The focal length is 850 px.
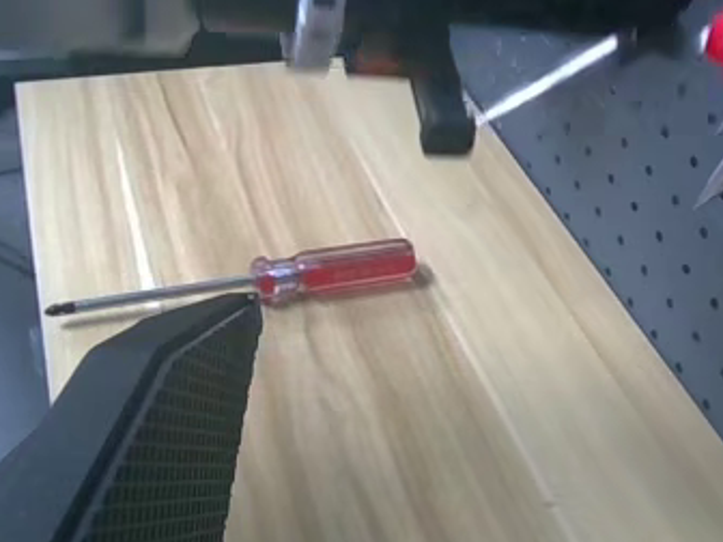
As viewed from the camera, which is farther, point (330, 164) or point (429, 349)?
point (330, 164)

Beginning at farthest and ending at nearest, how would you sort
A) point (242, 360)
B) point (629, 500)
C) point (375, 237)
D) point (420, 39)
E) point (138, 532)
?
point (375, 237) > point (629, 500) > point (420, 39) > point (242, 360) > point (138, 532)

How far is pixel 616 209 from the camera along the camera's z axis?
475 mm

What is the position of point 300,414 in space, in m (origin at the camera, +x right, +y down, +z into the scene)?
(-0.028, 0.067, 0.407)

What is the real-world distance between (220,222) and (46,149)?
123 millimetres

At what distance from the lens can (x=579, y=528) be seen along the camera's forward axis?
1.230 feet

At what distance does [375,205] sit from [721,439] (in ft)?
0.785

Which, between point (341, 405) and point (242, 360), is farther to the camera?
point (341, 405)

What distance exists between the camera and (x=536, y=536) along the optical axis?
370 millimetres

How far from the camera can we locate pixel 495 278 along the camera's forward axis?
0.483 m

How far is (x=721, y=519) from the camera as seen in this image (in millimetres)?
383

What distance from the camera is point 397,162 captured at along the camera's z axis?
556 millimetres

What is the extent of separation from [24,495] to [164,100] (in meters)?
0.545

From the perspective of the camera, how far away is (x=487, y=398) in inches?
16.59

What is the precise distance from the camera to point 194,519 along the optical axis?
3.27 inches

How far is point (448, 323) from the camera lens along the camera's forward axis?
0.455 meters

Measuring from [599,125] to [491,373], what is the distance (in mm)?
165

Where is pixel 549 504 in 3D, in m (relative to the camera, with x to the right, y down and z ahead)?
(0.086, 0.106, 0.382)

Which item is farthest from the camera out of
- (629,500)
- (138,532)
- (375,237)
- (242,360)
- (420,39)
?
(375,237)

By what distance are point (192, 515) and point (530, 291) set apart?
0.411m

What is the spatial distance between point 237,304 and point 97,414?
0.030 metres

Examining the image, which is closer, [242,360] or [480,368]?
[242,360]

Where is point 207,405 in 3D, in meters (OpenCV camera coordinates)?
(-0.015, 0.014, 0.088)
